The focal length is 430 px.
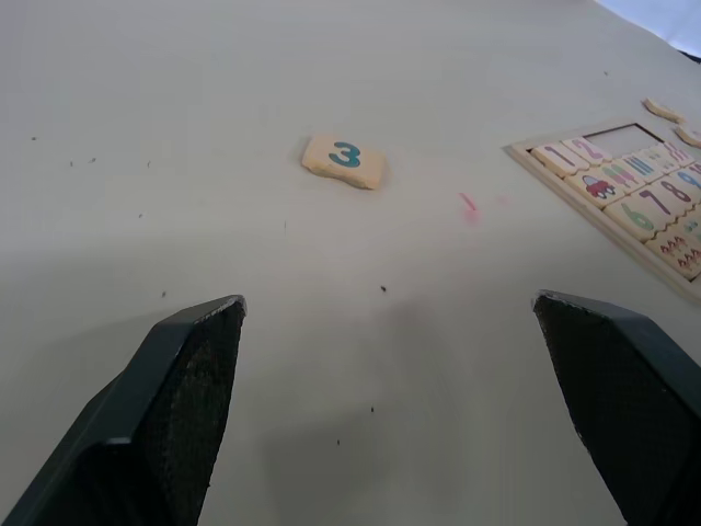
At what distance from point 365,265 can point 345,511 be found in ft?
0.269

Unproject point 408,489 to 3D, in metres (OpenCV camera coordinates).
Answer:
(0.015, 0.059, 0.111)

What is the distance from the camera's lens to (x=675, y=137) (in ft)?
1.257

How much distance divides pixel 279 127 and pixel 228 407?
14.7 centimetres

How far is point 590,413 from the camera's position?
79 mm

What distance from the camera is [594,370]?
0.078 metres

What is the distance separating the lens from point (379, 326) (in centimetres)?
14.4

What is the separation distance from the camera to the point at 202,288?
0.431 feet

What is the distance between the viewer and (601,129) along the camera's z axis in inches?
13.08

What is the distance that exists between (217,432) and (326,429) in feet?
0.134

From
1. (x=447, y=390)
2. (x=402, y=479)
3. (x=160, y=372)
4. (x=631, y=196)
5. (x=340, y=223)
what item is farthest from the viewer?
(x=631, y=196)

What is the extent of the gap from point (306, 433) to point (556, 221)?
175mm

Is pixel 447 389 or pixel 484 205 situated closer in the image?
pixel 447 389

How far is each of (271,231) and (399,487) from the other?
93 millimetres

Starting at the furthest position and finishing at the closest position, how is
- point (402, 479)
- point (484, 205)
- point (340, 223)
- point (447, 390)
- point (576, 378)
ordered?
1. point (484, 205)
2. point (340, 223)
3. point (447, 390)
4. point (402, 479)
5. point (576, 378)

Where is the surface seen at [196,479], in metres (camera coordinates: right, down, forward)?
(-0.025, 0.036, 0.070)

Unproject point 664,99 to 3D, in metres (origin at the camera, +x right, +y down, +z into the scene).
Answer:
(0.330, -0.170, 0.452)

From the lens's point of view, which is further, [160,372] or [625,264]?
[625,264]

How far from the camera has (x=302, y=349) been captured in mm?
128

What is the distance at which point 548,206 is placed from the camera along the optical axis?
231mm

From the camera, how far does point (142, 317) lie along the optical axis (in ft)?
0.392

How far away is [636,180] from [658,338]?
0.856 ft

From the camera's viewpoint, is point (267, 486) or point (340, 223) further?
point (340, 223)
